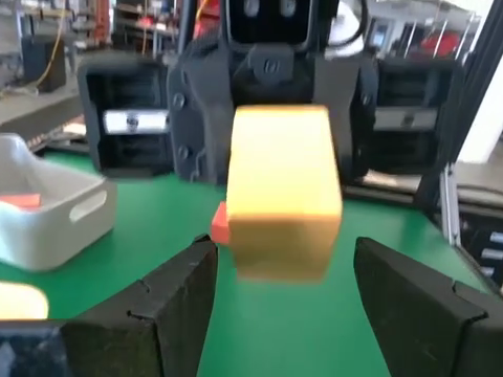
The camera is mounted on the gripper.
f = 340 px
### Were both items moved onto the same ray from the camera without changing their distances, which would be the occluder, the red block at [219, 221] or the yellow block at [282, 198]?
the yellow block

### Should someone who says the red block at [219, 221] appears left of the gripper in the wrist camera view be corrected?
no

